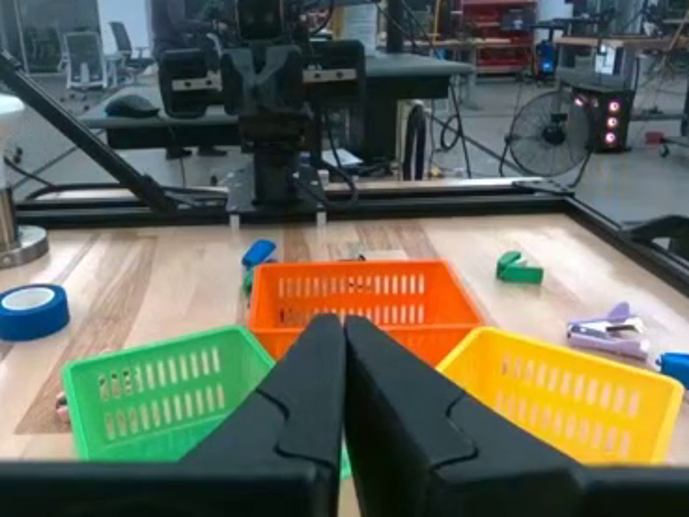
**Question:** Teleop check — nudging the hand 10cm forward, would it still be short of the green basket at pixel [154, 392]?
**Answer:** yes

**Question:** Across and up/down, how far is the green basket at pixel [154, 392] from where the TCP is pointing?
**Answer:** left 9.2cm / down 16.4cm

